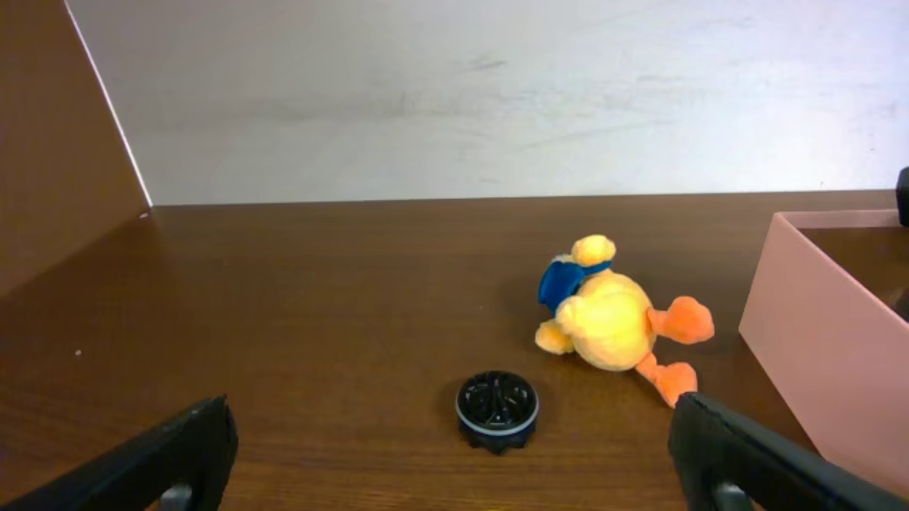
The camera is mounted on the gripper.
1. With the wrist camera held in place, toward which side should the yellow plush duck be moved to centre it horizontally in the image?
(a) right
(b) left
(b)
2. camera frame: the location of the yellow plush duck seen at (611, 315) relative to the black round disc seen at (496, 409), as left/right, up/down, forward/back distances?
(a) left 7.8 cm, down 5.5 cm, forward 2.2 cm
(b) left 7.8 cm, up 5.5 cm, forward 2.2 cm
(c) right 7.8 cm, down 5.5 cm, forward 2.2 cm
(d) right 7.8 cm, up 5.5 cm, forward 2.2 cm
(d)
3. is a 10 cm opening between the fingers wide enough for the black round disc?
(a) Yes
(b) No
(a)
